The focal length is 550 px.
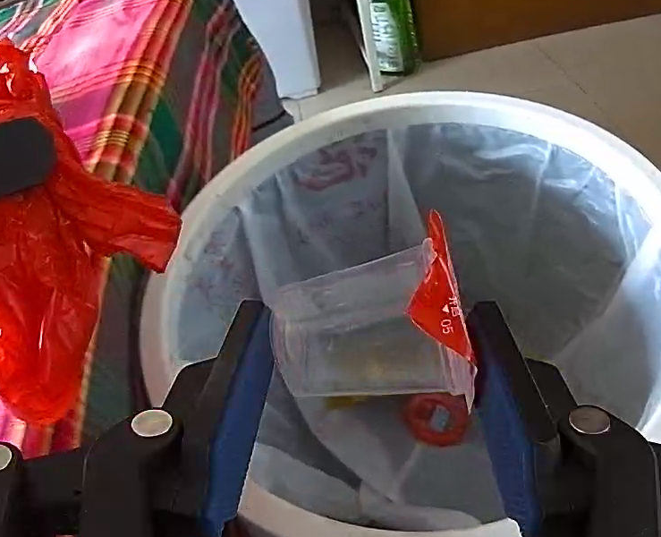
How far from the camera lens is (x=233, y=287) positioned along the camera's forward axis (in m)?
0.284

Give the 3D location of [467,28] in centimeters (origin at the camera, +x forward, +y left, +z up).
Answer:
(114.1, -31.1, 54.1)

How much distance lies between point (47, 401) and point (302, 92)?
111.8cm

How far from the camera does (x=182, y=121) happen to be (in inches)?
13.16

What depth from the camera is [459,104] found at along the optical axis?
286 mm

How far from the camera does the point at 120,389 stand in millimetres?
194

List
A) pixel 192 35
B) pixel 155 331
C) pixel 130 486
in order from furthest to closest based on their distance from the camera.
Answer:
pixel 192 35 → pixel 155 331 → pixel 130 486

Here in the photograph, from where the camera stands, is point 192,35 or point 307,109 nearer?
point 192,35

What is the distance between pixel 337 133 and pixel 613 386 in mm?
196

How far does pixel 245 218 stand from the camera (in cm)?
28.5

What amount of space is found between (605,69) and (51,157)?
1235 millimetres

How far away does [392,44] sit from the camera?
1.100 m

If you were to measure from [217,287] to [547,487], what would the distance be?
0.221 meters

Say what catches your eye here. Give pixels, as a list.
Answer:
- plastic packet (368, 331)

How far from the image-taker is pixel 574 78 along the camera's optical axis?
106.6cm

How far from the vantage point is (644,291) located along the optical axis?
22.1 cm

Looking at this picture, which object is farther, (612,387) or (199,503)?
(612,387)

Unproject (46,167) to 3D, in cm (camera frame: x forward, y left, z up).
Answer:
(12.8, 7.4, 2.3)
